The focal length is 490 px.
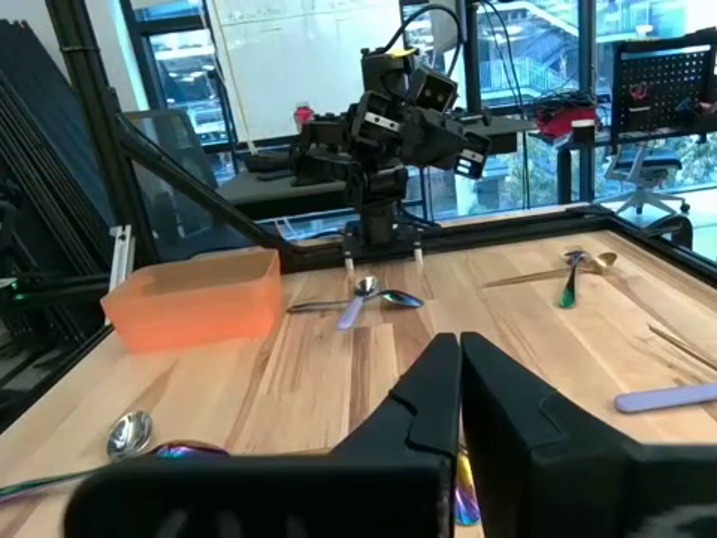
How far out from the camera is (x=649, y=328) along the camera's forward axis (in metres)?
0.448

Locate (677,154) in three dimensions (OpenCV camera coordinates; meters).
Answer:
(2.302, -0.828, 3.264)

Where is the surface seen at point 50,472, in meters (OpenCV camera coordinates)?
(-0.237, 0.158, 0.401)

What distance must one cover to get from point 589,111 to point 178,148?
2.009 metres

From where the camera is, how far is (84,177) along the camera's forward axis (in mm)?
2766

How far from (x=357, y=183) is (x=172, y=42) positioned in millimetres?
3126

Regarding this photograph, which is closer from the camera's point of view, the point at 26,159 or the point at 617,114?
the point at 617,114

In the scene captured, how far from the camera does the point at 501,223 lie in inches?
31.59

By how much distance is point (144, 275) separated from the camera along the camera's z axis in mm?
658

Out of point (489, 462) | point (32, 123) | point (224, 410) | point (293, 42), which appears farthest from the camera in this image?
point (293, 42)

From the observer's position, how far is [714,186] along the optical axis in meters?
3.445

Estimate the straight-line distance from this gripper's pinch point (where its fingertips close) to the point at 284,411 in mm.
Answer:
346

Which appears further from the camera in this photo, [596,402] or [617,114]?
[617,114]

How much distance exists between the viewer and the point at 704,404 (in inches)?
13.26

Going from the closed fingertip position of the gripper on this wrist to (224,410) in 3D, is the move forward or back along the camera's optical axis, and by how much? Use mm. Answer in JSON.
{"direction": "forward", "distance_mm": 337}

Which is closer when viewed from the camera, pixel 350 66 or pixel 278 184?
pixel 278 184

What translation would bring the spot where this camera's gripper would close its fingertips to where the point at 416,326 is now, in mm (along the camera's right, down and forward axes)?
(42, 45, 426)

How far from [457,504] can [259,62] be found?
3.199 metres

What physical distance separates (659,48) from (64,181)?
117.11 inches

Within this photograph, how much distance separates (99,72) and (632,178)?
3.540m

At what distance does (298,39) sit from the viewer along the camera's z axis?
302.0 cm

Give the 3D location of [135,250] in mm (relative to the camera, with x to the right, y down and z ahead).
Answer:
(-321, -27, 742)

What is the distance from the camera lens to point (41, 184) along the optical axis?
8.568ft

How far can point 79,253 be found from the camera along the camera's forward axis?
2642 mm

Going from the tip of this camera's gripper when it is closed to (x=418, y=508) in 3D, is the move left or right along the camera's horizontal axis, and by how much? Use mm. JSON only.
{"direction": "left", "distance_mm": 18}

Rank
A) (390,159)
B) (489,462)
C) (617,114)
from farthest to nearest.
1. (617,114)
2. (390,159)
3. (489,462)

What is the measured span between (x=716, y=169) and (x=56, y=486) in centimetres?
431.4
